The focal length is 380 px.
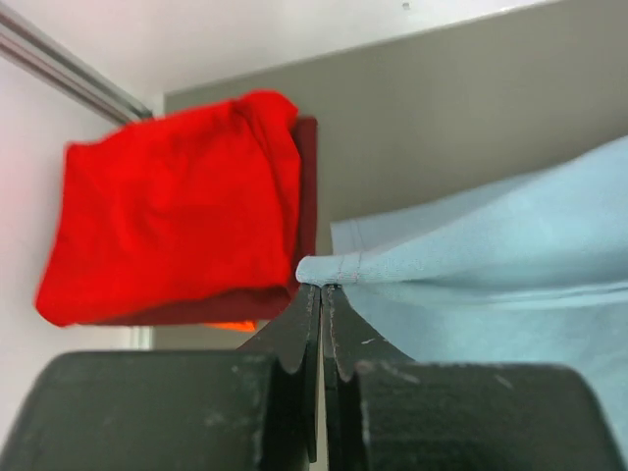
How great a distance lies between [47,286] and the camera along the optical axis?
318 millimetres

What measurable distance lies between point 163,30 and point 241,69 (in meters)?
0.088

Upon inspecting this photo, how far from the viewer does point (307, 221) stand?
36.3cm

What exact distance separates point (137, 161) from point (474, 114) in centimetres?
30.9

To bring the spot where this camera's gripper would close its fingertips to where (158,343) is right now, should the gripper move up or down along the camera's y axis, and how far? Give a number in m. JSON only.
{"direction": "down", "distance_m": 0.093}

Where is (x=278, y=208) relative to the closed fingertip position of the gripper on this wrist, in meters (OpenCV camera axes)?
(-0.035, -0.042, 0.169)

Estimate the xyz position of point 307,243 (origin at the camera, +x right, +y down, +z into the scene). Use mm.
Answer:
(-11, 7, 361)

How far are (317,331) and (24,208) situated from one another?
1.231 ft

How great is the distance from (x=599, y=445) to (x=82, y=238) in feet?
1.257

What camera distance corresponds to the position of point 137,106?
468 mm

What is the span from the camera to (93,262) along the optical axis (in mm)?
319

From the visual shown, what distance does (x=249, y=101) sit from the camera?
320 mm

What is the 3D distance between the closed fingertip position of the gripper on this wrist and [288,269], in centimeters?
16.6

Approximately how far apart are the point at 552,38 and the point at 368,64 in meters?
0.167

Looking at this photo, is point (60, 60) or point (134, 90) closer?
point (60, 60)

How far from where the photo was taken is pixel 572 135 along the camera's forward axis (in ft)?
1.051

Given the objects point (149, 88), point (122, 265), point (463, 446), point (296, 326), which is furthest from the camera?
point (149, 88)

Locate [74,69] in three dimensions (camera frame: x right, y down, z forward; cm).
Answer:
(-25.0, -17.1, 38.7)

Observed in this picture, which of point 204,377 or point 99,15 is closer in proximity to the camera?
point 204,377

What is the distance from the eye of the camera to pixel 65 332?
377 millimetres

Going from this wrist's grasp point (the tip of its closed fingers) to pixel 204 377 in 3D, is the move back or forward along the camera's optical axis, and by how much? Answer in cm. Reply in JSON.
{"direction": "back", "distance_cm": 11.6}

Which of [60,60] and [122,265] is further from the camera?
[60,60]

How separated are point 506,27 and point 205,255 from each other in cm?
34.3

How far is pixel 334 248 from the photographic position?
14.13 inches

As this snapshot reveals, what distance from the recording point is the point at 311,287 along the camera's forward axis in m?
0.130

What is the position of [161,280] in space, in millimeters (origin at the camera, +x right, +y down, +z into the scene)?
(-123, 34, 299)

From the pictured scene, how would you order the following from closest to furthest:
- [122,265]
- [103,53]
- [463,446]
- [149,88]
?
[463,446] → [122,265] → [103,53] → [149,88]
